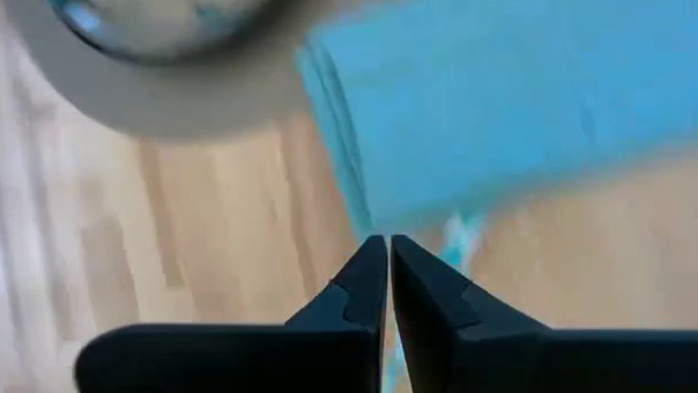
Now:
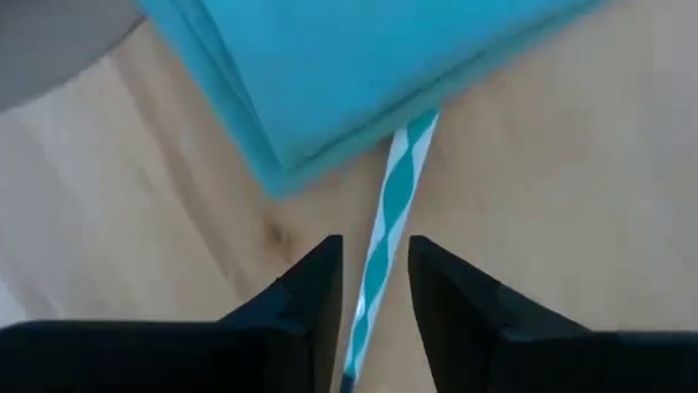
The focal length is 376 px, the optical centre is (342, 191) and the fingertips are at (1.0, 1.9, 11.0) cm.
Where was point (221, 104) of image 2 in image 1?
[341, 173]
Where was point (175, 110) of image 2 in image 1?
[308, 172]
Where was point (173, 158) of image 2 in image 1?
[296, 204]
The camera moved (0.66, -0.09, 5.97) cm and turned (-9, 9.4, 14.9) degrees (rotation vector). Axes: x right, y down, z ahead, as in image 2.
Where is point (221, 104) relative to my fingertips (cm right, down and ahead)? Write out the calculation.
Same point in image 1: (341, 173)
Lens distortion: small
Corrected for the turn = (341, 173) rotated by (9, -9.4, -14.9) degrees = (266, 122)
Shift in x = 266 - 221 = 45 px
Pixels from centre = 266 - 342 = -76 px
Depth = (focal length * move right - pixels from centre * move ahead) / shift = (376 * 0.66 - (-76) * 5.97) / 45 = (248.16 - (-453.72)) / 45 = 701.88 / 45 = 15.6 cm
Right of the camera = (x - centre x) * depth / focal length = (221 - 342) * 15.6 / 376 = -5.0 cm
Down from the camera = (y - centre y) * depth / focal length = (104 - 191) * 15.6 / 376 = -3.6 cm
From the fingertips = (right, down, depth) - fingertips = (-5.0, -3.6, 15.6) - (1.0, 1.9, 11.0) = (-6.0, -5.5, 4.6) cm
Between the fingers? no
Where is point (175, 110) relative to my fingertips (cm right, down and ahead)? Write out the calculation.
Same point in image 1: (308, 172)
Lens distortion: small
Corrected for the turn = (308, 172) rotated by (9, -9.4, -14.9) degrees = (232, 129)
Shift in x = 232 - 175 = 57 px
Pixels from centre = 232 - 342 = -110 px
Depth = (focal length * move right - pixels from centre * move ahead) / shift = (376 * 0.66 - (-110) * 5.97) / 57 = (248.16 - (-656.7)) / 57 = 904.86 / 57 = 15.9 cm
Right of the camera: about -7.2 cm
Down from the camera: about -3.5 cm
From the fingertips = (right, down, depth) - fingertips = (-7.2, -3.5, 15.9) - (1.0, 1.9, 11.0) = (-8.2, -5.4, 4.9) cm
Between the fingers? no
